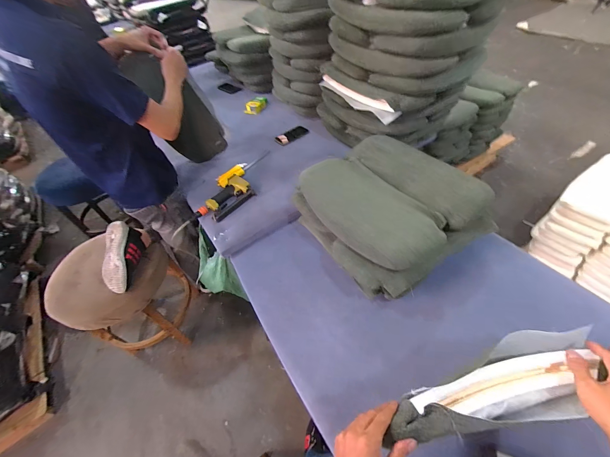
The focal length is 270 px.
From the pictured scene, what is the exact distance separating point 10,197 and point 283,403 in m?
2.225

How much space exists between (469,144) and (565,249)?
2.865 ft

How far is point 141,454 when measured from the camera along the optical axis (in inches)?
51.42

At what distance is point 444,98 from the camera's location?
1008 mm

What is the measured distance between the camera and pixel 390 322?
0.696 meters

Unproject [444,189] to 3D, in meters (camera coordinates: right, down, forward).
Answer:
(0.383, -0.107, 0.735)

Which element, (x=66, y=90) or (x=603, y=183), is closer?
(x=66, y=90)

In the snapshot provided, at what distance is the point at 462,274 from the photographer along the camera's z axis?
2.542 feet

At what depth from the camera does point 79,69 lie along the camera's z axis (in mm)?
592

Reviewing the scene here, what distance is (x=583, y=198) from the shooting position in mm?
1219

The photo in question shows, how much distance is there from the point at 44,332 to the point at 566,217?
2813mm

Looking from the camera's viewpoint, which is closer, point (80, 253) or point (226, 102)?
point (80, 253)

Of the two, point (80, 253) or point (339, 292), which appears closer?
point (339, 292)

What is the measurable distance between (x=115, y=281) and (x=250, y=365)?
0.774m

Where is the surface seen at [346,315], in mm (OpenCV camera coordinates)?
(114, 242, 740)

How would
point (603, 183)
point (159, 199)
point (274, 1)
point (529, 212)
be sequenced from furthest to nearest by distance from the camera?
point (529, 212) > point (603, 183) > point (274, 1) > point (159, 199)

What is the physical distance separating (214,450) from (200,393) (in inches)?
9.93

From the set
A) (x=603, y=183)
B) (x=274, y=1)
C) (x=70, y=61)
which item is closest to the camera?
(x=70, y=61)

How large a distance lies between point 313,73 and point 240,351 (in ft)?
4.706

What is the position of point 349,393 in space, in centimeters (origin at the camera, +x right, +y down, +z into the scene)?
(10.5, 38.6, 62.6)

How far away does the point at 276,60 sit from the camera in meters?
1.403

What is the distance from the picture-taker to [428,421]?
0.386 metres

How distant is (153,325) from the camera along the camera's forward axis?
5.602 ft
